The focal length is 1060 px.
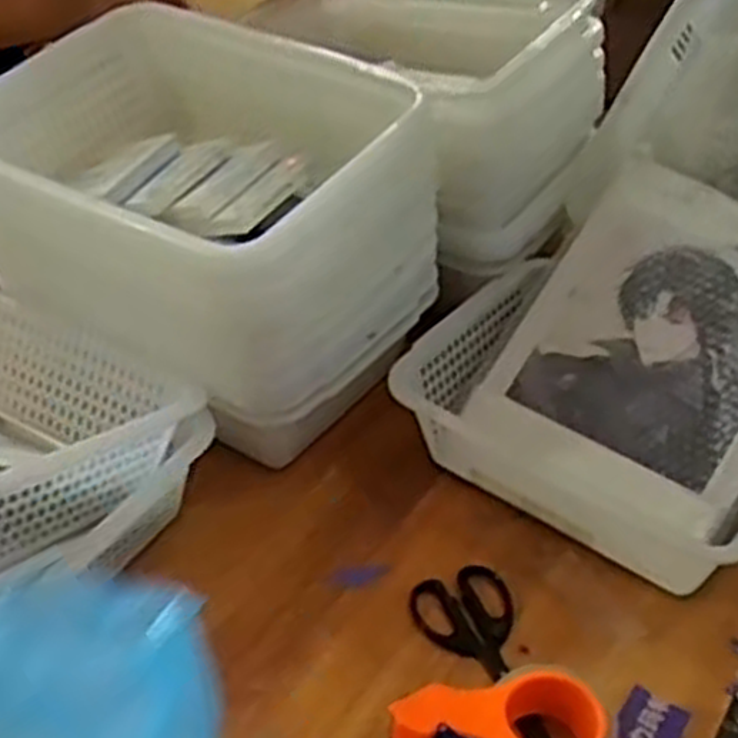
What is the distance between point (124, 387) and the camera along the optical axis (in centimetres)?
91.8

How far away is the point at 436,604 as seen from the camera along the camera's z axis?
2.806 ft

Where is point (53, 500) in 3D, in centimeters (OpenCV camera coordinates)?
(-22.3, 9.6, 77.0)

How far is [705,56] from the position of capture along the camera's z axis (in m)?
1.037

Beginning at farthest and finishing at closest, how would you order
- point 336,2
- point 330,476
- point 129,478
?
1. point 336,2
2. point 330,476
3. point 129,478

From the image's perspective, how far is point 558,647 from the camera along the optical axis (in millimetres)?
845

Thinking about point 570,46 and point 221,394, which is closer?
point 221,394

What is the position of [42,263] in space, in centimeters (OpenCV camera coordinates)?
(-26.8, -8.3, 92.8)

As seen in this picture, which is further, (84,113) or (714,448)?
(84,113)

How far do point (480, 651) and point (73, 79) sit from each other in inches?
24.81

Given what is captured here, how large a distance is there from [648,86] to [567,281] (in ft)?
0.724

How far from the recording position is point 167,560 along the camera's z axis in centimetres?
85.5

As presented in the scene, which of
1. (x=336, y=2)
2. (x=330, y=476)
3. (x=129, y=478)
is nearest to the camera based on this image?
(x=129, y=478)

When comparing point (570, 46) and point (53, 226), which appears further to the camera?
point (570, 46)

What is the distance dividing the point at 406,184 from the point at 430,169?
49mm

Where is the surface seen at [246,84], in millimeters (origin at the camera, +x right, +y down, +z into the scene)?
(-106, -246, 1001)

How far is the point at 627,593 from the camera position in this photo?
869 millimetres

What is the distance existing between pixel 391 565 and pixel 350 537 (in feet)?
0.143

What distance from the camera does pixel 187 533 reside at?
2.923 feet

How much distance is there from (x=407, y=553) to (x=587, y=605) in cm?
16.2

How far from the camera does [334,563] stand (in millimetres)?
886

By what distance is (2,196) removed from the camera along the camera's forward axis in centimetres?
90.7

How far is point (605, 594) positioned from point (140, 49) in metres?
0.638
